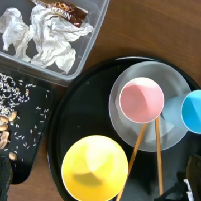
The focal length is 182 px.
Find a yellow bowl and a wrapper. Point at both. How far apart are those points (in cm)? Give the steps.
Yellow bowl: at (93, 167), depth ≈ 36.2 cm
Wrapper: at (63, 11), depth ≈ 34.6 cm
Difference in the image plane ≈ 30.9 cm
Depth difference = 36.2 - 34.6 = 1.6 cm
Distance = √(difference in the image plane² + depth difference²) = √(30.9² + 1.6²) = 30.9 cm
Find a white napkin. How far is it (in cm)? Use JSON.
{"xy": [47, 39], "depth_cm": 34.1}
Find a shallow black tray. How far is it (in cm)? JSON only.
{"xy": [33, 150], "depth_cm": 35.0}
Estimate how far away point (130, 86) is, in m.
0.31
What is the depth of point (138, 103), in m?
0.32
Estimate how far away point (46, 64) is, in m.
0.35
